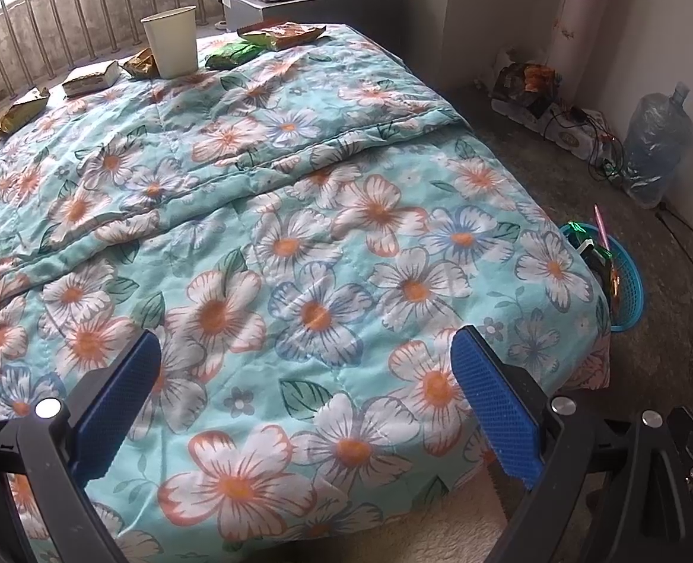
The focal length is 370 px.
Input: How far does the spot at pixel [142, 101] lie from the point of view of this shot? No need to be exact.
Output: The camera is 33cm from the spot at pixel [142, 101].
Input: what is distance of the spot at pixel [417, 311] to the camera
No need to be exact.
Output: The camera is 23cm from the spot at pixel [417, 311].
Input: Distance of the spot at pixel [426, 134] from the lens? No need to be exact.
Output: The camera is 33cm from the spot at pixel [426, 134].
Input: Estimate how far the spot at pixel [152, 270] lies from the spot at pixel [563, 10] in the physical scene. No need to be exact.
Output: approx 158cm
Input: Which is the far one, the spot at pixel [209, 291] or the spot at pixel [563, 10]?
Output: The spot at pixel [563, 10], I'd say.
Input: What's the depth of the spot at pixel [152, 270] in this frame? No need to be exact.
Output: Depth: 23cm.
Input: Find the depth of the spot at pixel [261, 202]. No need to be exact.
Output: Roughly 27cm from the viewpoint.
